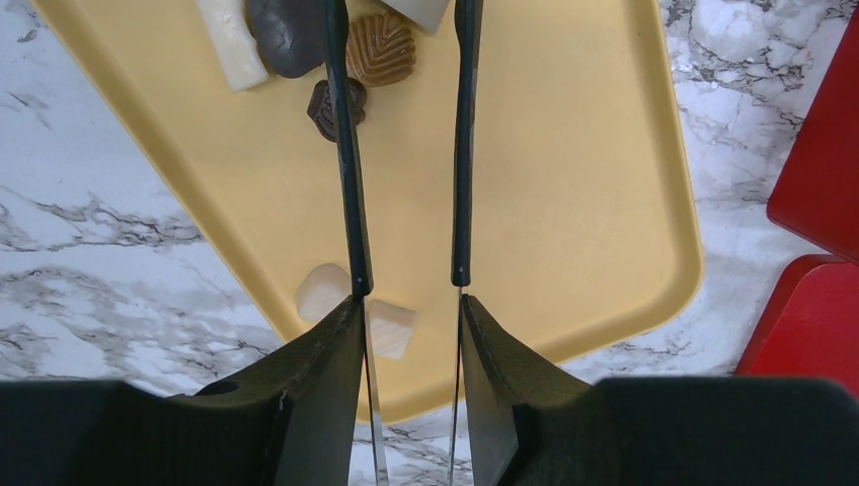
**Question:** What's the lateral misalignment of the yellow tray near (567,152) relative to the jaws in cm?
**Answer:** The arm's lateral step to align the jaws with the yellow tray near (567,152) is 7.2 centimeters to the right.

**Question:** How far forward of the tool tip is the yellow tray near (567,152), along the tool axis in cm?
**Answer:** The remaining forward travel before the fingers are even with the yellow tray near (567,152) is 8.9 centimeters.

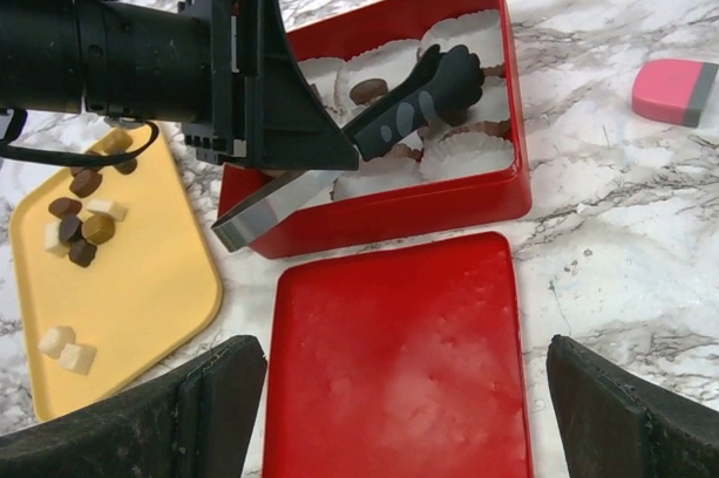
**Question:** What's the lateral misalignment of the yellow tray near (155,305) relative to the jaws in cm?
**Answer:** The arm's lateral step to align the jaws with the yellow tray near (155,305) is 25.0 centimeters to the left.

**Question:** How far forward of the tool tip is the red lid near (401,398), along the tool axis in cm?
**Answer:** The remaining forward travel before the fingers are even with the red lid near (401,398) is 9.5 centimeters.

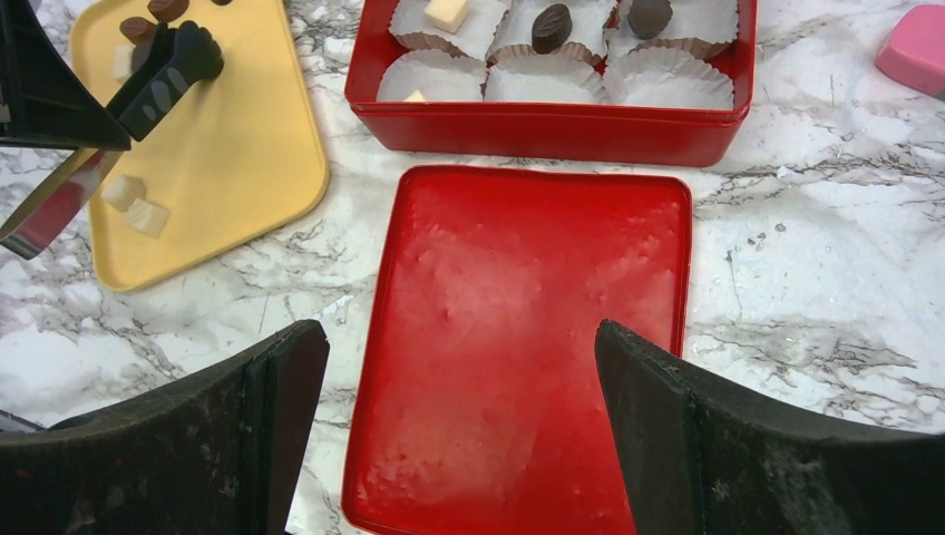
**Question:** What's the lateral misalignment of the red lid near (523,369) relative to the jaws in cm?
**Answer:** The arm's lateral step to align the jaws with the red lid near (523,369) is 3.6 centimeters to the right.

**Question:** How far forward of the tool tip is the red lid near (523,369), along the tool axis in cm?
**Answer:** The remaining forward travel before the fingers are even with the red lid near (523,369) is 7.1 centimeters.

